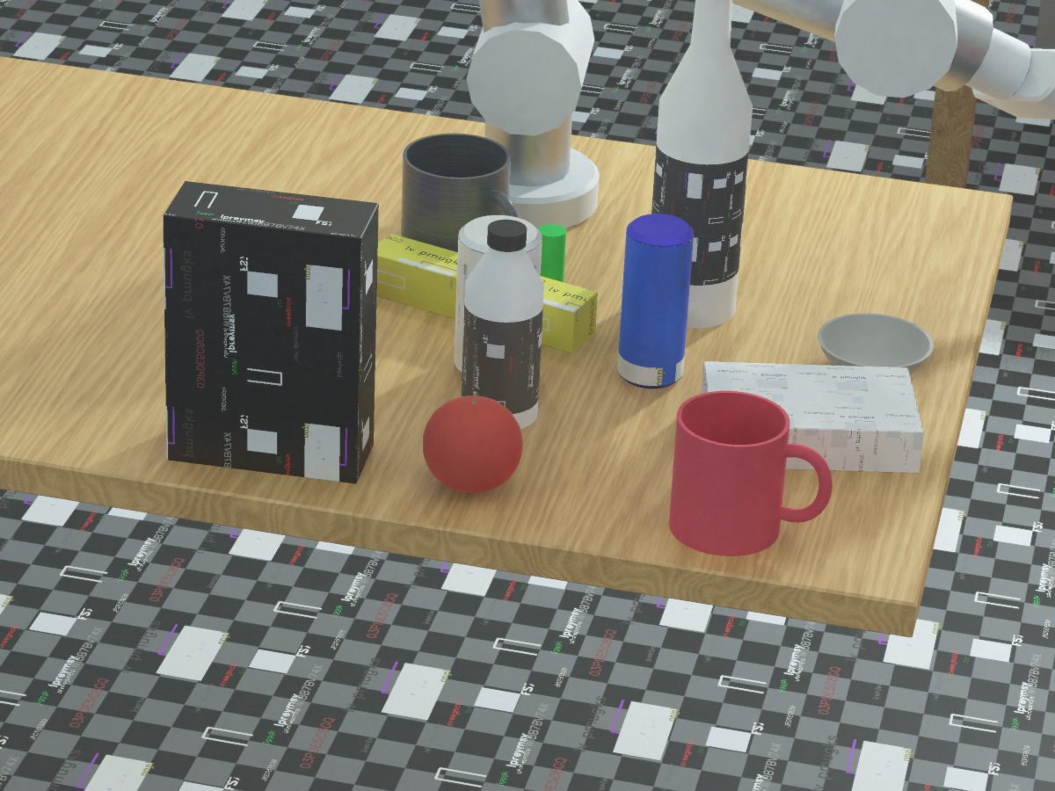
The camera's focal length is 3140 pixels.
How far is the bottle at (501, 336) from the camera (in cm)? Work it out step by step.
Physical size ~ 14.4 cm
Edge pixels: (499, 402), (507, 220)
Size in pixels = sqrt((507 - 499)**2 + (402 - 220)**2) = 182 px
Distance = focal length * physical size / size in pixels = 3140 * 14.4 / 182 = 248.4 cm
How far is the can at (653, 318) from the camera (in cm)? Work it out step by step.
Physical size ~ 14.1 cm
Edge pixels: (648, 388), (661, 213)
Size in pixels = sqrt((661 - 648)**2 + (388 - 213)**2) = 175 px
Distance = focal length * physical size / size in pixels = 3140 * 14.1 / 175 = 253.0 cm
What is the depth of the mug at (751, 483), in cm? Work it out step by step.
Physical size ~ 11.9 cm
Edge pixels: (746, 555), (758, 395)
Size in pixels = sqrt((758 - 746)**2 + (555 - 395)**2) = 160 px
Distance = focal length * physical size / size in pixels = 3140 * 11.9 / 160 = 233.5 cm
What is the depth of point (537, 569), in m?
2.31
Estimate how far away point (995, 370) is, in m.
3.98
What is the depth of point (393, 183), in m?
2.83
